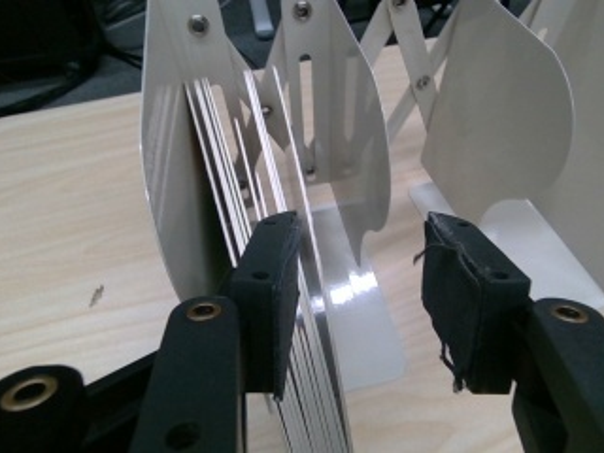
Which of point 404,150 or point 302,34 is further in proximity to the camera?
point 404,150

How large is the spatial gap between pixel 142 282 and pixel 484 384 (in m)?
0.25

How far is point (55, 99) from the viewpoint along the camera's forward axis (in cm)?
143.4

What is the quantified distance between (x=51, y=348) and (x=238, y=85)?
19.7 cm

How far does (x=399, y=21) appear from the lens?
0.694 ft

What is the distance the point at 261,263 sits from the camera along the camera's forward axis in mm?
83

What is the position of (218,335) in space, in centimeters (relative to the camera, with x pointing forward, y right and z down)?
(6.5, -1.3, 1.7)

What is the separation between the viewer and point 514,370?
0.246ft

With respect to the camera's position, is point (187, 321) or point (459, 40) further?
point (459, 40)

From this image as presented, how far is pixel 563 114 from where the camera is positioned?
0.17 metres

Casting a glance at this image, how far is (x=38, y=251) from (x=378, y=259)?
24.4cm

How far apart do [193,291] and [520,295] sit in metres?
0.09

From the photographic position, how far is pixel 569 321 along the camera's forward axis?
6.5cm

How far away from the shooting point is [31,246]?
31.0cm

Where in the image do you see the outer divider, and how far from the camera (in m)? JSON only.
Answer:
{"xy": [165, 142], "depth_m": 0.138}

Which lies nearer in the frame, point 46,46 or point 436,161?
point 436,161

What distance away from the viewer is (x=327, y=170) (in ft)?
0.94

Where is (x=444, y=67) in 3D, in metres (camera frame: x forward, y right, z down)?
(0.243, 0.087, -0.097)
